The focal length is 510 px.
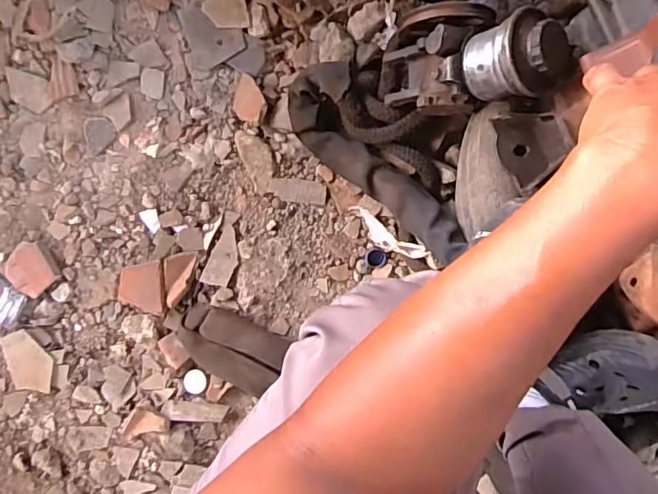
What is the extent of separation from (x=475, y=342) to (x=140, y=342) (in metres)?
0.75

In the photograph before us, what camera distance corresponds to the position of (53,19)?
0.83 m

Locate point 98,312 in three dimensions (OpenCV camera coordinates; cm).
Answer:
(-39.1, 11.1, 87.5)

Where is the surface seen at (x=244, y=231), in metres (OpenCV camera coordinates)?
(-0.140, -0.025, 0.852)

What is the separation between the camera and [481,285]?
0.779ft

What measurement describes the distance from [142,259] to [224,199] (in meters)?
0.17

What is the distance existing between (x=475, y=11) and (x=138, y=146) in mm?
554

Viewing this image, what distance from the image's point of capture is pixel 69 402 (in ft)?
2.92

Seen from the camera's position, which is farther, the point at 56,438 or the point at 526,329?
the point at 56,438

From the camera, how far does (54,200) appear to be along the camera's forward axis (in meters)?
0.86

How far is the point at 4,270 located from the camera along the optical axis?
0.87 meters

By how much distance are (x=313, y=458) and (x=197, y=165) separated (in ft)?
2.23

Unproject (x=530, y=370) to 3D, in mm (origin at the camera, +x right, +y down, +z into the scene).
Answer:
(95, 58, 243)

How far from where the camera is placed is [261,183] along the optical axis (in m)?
0.84

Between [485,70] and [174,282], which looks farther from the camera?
[174,282]

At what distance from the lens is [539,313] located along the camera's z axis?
0.23 meters

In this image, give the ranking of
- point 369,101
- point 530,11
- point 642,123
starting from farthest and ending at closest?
point 369,101
point 530,11
point 642,123

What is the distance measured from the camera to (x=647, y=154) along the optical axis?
0.22 m

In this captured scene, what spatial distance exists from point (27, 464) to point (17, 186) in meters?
0.48

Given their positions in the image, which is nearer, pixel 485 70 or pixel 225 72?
pixel 485 70

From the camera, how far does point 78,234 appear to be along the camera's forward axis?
86.2cm

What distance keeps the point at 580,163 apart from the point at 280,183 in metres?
0.64

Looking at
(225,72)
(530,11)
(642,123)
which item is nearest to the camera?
(642,123)
